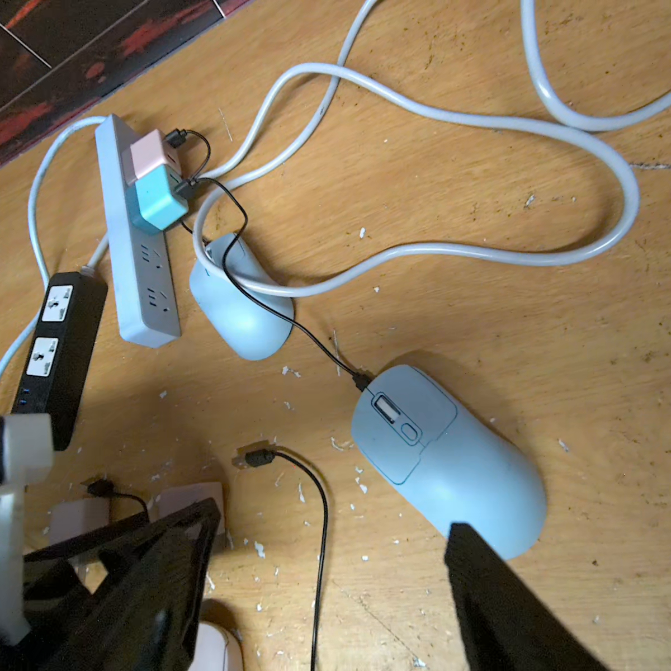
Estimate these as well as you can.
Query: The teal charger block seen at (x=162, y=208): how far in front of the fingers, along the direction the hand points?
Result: 27.3 cm
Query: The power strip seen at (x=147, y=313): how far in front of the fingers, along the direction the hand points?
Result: 21.6 cm
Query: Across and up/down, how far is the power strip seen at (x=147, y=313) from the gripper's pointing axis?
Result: left: 13.7 cm, down: 3.5 cm
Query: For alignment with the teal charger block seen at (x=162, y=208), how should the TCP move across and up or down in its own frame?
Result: left: 13.4 cm, up: 3.2 cm
